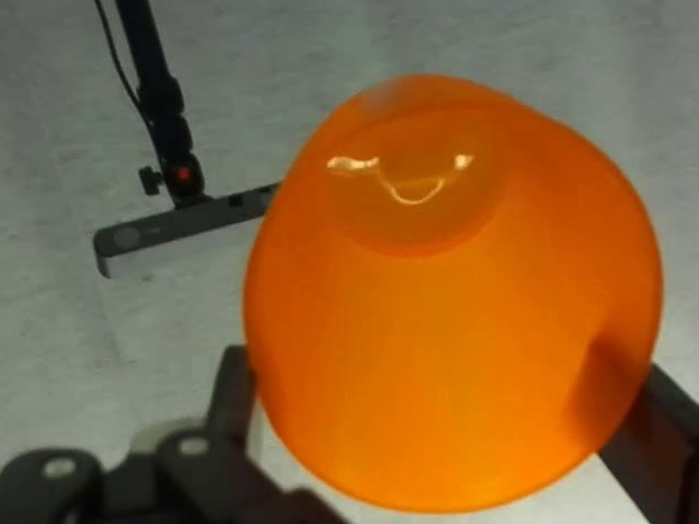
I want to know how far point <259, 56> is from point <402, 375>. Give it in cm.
87
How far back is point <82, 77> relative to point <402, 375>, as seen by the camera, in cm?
80
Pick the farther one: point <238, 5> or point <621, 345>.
point <238, 5>
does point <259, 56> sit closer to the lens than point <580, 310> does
no
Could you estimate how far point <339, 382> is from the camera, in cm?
16
